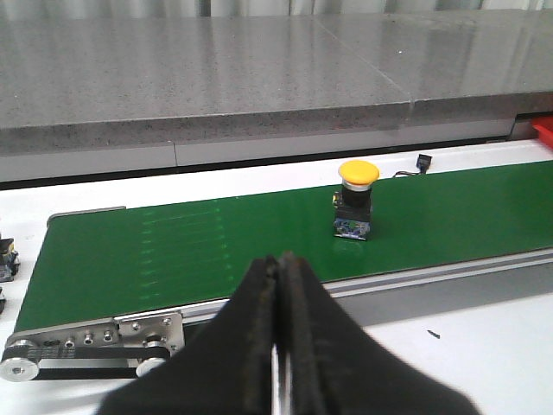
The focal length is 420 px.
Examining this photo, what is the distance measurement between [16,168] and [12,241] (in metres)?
0.180

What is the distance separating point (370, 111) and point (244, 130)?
0.200m

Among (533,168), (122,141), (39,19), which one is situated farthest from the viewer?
(39,19)

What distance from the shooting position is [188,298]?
1.187 feet

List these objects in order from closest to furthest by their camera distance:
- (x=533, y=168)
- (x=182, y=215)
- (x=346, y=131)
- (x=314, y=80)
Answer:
1. (x=182, y=215)
2. (x=533, y=168)
3. (x=346, y=131)
4. (x=314, y=80)

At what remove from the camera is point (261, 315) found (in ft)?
0.280

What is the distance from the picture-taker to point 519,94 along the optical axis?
0.707 m

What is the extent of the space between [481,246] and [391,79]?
0.415 meters

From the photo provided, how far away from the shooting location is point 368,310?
0.442 meters

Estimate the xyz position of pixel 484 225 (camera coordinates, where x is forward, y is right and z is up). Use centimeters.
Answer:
(44.9, 21.8, -3.9)

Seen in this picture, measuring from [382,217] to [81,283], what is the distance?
0.991ft

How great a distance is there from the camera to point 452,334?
419 mm

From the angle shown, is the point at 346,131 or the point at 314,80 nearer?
the point at 346,131

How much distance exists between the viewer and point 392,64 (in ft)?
2.701

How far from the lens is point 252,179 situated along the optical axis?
647 mm

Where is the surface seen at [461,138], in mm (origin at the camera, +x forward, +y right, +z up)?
(750, 325, 87)

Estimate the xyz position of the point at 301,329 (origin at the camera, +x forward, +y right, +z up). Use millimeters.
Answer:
(81, 5, -27)

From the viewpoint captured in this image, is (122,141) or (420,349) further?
(122,141)

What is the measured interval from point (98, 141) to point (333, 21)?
766 mm

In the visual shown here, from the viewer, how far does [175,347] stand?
0.369m

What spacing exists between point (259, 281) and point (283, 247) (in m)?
0.318

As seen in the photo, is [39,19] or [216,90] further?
[39,19]

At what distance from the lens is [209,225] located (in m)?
0.445
